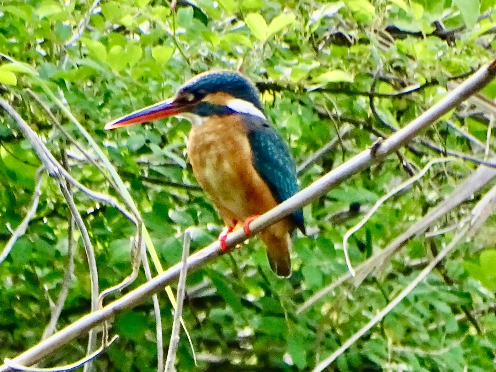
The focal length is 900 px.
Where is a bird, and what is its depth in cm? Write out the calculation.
Location: (234, 156)
Edges: (188, 80), (290, 272)
Apparent span = √((290 − 188)² + (272 − 80)²) = 217 px
True span ≈ 13.0 cm
Distance = focal length × true span / apparent span = 900 × 13.0 / 217 = 53.9 cm
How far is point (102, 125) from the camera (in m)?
0.522
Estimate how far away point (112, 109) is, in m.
0.521
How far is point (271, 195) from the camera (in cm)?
55.1
